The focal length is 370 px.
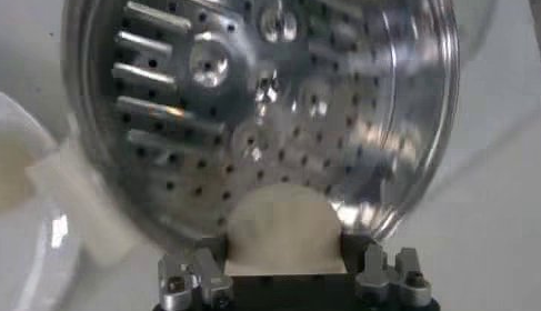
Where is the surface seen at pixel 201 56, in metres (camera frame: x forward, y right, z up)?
(0.301, -0.056, 0.081)

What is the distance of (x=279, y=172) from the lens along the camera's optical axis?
1.108 ft

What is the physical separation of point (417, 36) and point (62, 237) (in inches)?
16.34

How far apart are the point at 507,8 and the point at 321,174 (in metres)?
0.533

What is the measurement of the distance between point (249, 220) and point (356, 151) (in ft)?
0.583

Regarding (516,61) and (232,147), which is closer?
(232,147)

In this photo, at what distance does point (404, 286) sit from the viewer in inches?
6.02

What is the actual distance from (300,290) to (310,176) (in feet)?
0.650

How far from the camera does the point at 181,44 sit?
29.4cm

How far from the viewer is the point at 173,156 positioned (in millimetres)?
302

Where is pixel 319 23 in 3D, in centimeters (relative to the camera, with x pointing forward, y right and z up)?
(34.1, 4.5, 12.2)

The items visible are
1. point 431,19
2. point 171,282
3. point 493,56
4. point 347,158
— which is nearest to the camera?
point 171,282

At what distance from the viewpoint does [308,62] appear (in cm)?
33.9

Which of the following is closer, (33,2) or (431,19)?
(431,19)

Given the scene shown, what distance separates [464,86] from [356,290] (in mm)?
566

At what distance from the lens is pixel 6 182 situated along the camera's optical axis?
0.375 meters

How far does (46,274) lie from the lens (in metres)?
0.392

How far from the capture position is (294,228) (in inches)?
8.86

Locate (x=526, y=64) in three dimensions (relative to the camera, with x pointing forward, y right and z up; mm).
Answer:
(663, 469, 166)

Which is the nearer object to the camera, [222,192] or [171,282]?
[171,282]

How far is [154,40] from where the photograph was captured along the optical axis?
0.285 m

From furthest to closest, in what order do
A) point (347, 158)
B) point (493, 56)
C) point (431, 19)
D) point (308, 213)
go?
point (493, 56) > point (347, 158) > point (431, 19) > point (308, 213)

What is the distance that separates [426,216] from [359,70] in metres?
0.348
